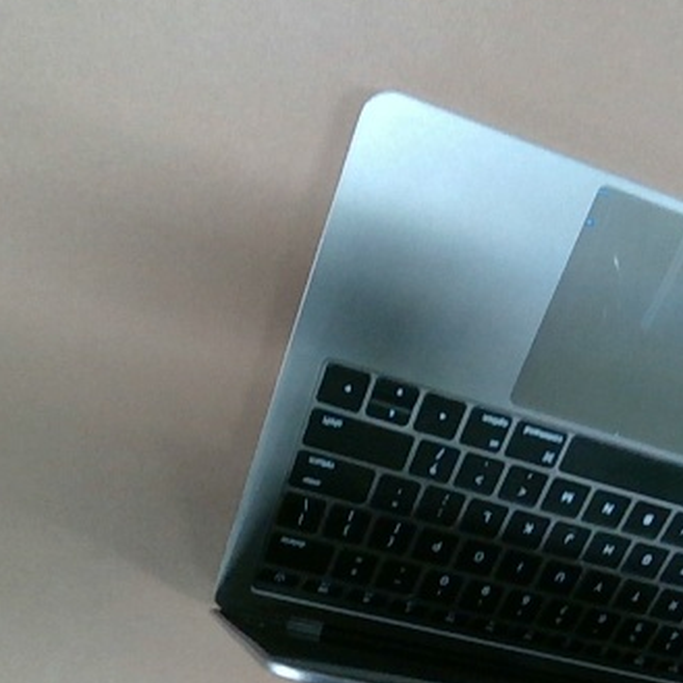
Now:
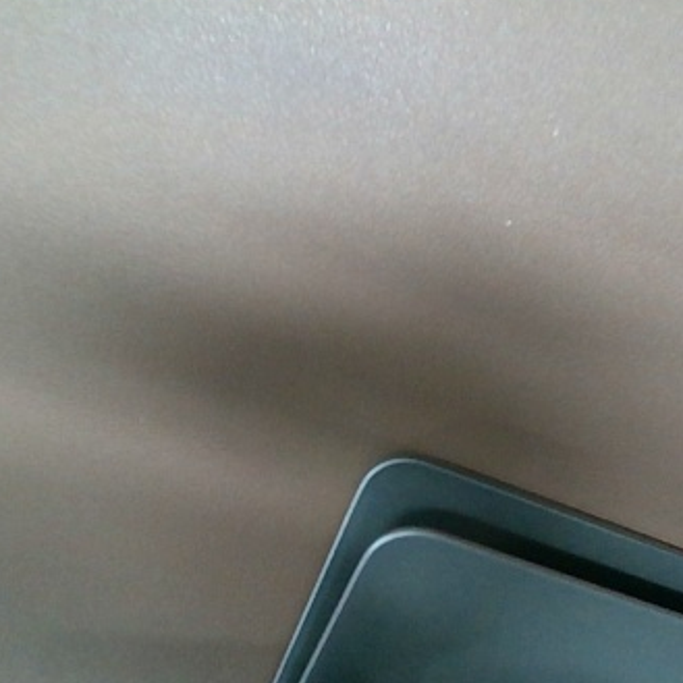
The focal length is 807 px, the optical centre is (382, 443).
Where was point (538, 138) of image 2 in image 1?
out of view
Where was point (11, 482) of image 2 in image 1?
[133, 128]
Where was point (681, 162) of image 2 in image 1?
out of view
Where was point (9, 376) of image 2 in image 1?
[129, 49]
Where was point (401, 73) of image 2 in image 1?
out of view
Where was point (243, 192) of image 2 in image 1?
out of view
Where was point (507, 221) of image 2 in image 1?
out of view
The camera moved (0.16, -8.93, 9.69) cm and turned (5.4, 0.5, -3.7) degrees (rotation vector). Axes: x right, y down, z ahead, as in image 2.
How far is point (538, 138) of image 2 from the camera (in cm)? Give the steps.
Same point in image 1: out of view, so can't triangulate
Estimated depth ≈ 15.1 cm
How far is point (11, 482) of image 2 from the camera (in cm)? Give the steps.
Same point in image 1: (133, 128)
Lens distortion: small
With the camera's turn undone = (133, 128) rotated by (-5.4, -0.5, 3.7) degrees = (151, 197)
Shift in y = 197 - 482 = -285 px
Pixels from centre = 197 - 443 = -246 px
Depth = (focal length · move down - pixels from centre · move ahead) / shift = (807 · (-8.93) - (-246) · 9.69) / (-285) = (-7206.51 - (-2383.74)) / (-285) = -4822.77 / (-285) = 16.9 cm
